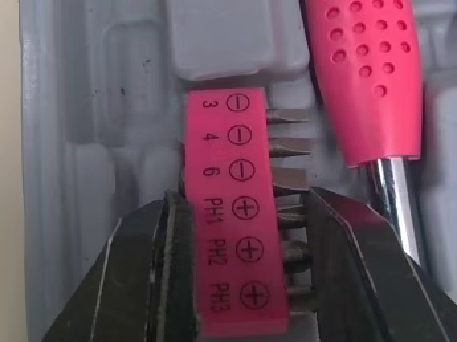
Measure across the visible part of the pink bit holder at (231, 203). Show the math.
True span ≈ 4.7 cm
Opposite edges: (219, 89), (247, 336)
Apparent span = √((247 - 219)² + (336 - 89)²) = 249 px
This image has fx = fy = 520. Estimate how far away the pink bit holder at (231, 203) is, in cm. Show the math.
Distance = focal length · true span / apparent span = 520 · 4.7 / 249 = 9.8 cm
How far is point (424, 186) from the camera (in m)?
0.099
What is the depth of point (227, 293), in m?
0.094
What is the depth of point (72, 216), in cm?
10.8
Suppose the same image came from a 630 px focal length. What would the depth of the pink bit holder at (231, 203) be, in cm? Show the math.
Distance = focal length · true span / apparent span = 630 · 4.7 / 249 = 11.9 cm
